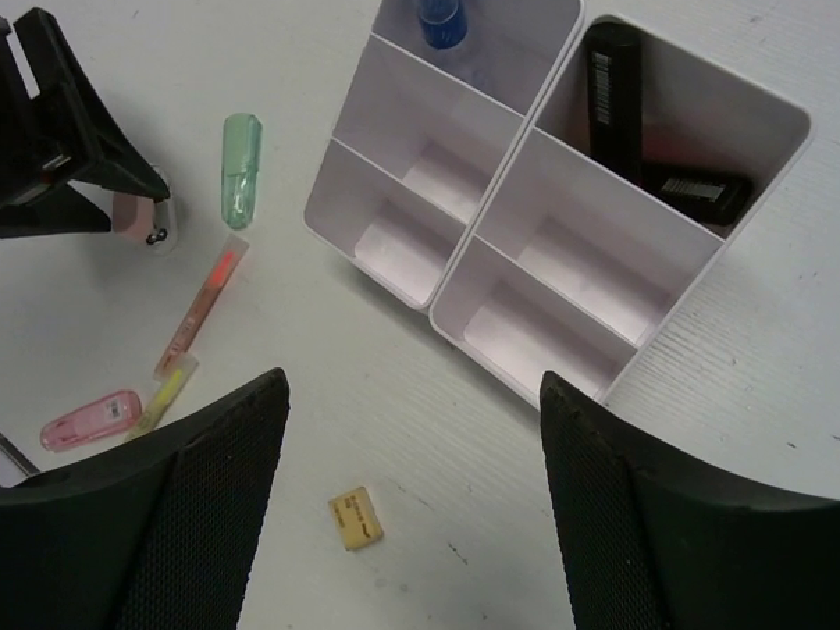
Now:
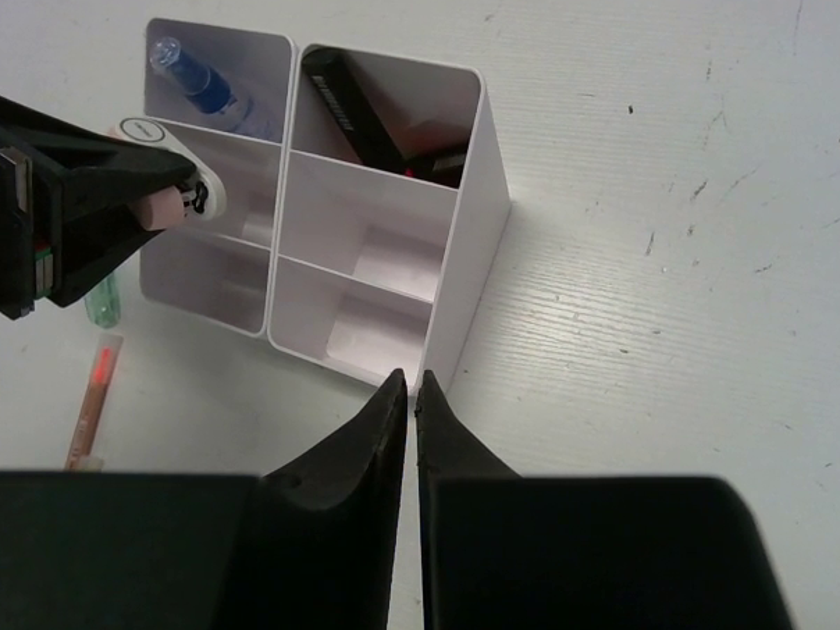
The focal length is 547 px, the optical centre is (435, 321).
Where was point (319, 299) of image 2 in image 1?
[480, 282]
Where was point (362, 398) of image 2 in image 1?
[487, 394]
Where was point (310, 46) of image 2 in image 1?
[604, 16]
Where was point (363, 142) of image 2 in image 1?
[609, 139]
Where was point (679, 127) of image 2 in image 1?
out of view
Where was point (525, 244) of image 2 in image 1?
[716, 291]
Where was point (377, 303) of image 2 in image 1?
[532, 301]
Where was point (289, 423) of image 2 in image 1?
[401, 393]
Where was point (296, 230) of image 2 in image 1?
[497, 210]
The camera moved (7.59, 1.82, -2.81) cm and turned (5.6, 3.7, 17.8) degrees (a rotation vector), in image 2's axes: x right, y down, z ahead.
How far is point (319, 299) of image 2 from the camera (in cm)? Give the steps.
In image 1: (480, 282)
Lens distortion: small
Without the rotation = (480, 282) rotated by (-5.6, -3.7, -17.8) degrees = (439, 328)
Parallax in x = 439 - 319 = 120 px
Pixels from centre = 439 - 435 = 4 px
Depth = (focal length * move right - pixels from centre * move ahead) / parallax = (547 * 7.59 - 4 * (-2.81)) / 120 = (4151.73 - (-11.24)) / 120 = 4162.97 / 120 = 34.7 cm
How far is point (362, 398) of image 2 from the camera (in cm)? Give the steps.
In image 1: (487, 394)
Lens distortion: small
Without the rotation = (487, 394) rotated by (-5.6, -3.7, -17.8) degrees = (481, 434)
Parallax in x = 481 - 362 = 119 px
Pixels from centre = 481 - 435 = 46 px
Depth = (focal length * move right - pixels from centre * move ahead) / parallax = (547 * 7.59 - 46 * (-2.81)) / 119 = (4151.73 - (-129.26)) / 119 = 4280.99 / 119 = 36.0 cm
